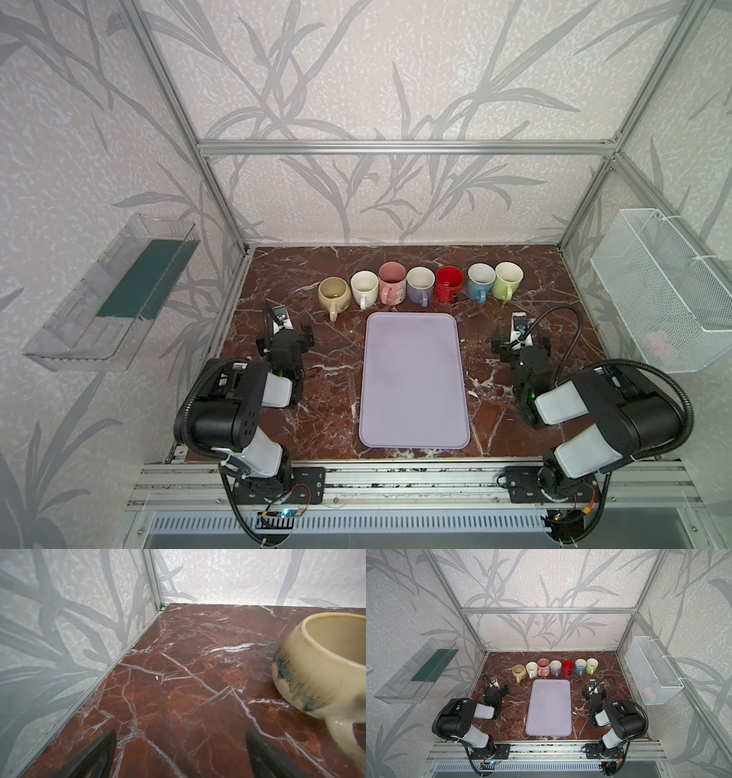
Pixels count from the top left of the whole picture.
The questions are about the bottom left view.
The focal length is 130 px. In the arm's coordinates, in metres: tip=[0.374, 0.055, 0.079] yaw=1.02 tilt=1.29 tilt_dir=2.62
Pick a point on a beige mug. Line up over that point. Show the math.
Beige mug: pixel (316, 667)
Spot straight below the gripper: (188, 762)
Offset right in the image ~ 0.124 m
Offset up in the image ~ 0.046 m
Image right, in the arm's axes = (cos(yaw), sin(yaw)) = (cos(1.02), sin(1.02)) = (0.523, 0.852)
Image up, in the arm's axes = (-sin(yaw), cos(yaw)) = (-0.852, 0.523)
Move = offset right * image right + offset up * image up = 0.124 * (0.523, 0.852) + 0.046 * (-0.852, 0.523) = (0.026, 0.130) m
New position = tip + move = (0.374, 0.055) + (0.026, 0.130) = (0.400, 0.185) m
Distance to move = sqrt(0.026**2 + 0.130**2) = 0.133 m
Lined up before moving (within 0.02 m)? 0.133 >= 0.02, so no
